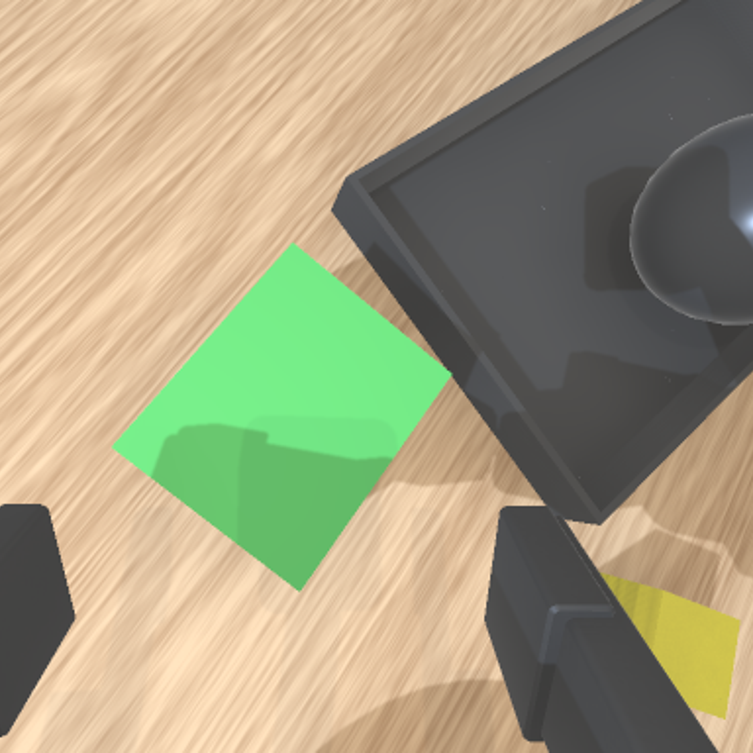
How far back from the lens is the block at pixel x=287, y=416, in mm? Format: JSON

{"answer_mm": 121}

Do we move right or left to line up with the ball? Format: JSON

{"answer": "right"}

Which one are the fingertips closer to: the cube at pixel x=685, y=642 or the tray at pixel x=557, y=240? Format: JSON

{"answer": "cube"}

I want to touch the surface at x=100, y=24. How should I move, in my own frame, in mm? Format: JSON Count right and up and forward as positive.

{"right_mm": -74, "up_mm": 111, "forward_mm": 146}

Before grasping the surface at x=373, y=695, does the gripper need to go left? Format: JSON

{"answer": false}

With depth held fixed, what translation aligns the gripper with the surface at x=401, y=616, in mm? Format: JSON Use signs: + is right and up.

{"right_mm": 32, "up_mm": -77}

In the approach direction, what's the distance between the fingertips and the ball, in mm? Format: JSON

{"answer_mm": 95}

